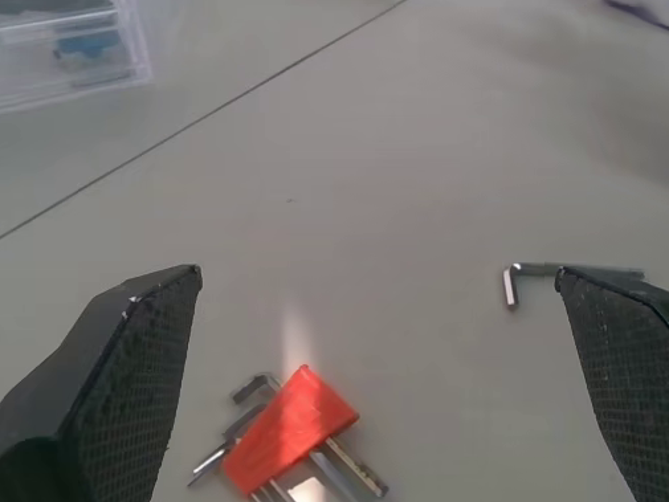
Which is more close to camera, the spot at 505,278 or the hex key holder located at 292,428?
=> The hex key holder located at 292,428 is nearer.
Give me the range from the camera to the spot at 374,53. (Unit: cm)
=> The depth is 38.4 cm.
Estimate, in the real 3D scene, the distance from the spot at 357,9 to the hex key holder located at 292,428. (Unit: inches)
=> About 14.5 in apart.
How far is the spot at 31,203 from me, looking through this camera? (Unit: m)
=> About 0.264 m from the camera.
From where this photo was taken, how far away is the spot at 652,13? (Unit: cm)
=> Around 44.1 cm.
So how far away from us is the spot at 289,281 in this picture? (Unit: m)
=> Looks like 0.236 m.
